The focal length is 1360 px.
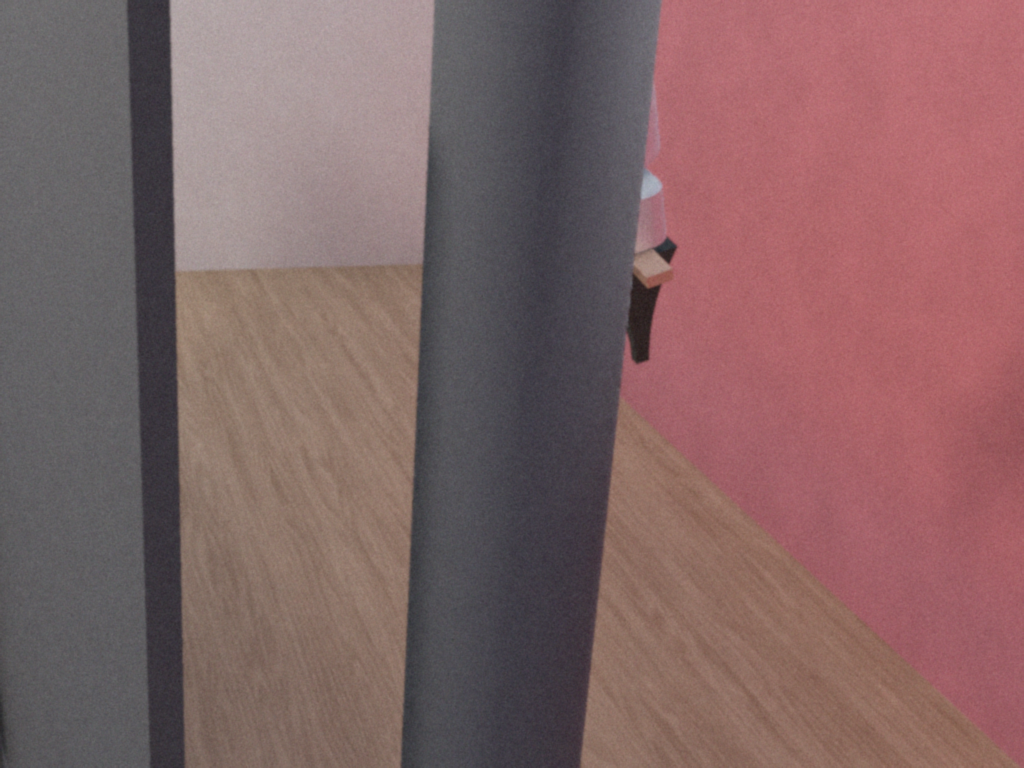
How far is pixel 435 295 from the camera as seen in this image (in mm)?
274

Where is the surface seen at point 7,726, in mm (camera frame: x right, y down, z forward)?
(-212, 144, 571)

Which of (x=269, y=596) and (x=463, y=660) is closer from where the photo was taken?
(x=463, y=660)

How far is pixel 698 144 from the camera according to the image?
1330mm

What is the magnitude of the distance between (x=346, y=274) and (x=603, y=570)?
71.5 centimetres

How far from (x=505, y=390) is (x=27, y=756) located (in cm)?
34.0

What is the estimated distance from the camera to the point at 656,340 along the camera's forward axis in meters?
1.44

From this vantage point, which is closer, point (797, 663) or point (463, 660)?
point (463, 660)

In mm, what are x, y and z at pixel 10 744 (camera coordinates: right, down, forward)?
(-210, 151, 569)

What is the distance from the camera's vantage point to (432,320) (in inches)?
10.87

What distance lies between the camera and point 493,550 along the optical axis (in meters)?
0.28

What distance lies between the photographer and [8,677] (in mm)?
547

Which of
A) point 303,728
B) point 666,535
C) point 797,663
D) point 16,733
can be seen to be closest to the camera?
point 16,733

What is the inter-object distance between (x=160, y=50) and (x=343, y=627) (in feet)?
2.13

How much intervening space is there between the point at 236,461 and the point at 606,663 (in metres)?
0.38

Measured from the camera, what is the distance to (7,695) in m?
0.56

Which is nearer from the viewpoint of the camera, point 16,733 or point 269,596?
point 16,733

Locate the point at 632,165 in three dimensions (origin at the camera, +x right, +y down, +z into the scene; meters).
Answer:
(0.023, -0.042, 0.263)

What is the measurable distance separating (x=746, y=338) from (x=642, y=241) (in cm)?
72.5

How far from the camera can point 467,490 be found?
28.1cm

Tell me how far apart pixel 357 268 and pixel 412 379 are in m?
0.36

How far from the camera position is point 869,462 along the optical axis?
1.09 metres

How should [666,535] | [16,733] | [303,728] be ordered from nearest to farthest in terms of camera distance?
1. [16,733]
2. [303,728]
3. [666,535]
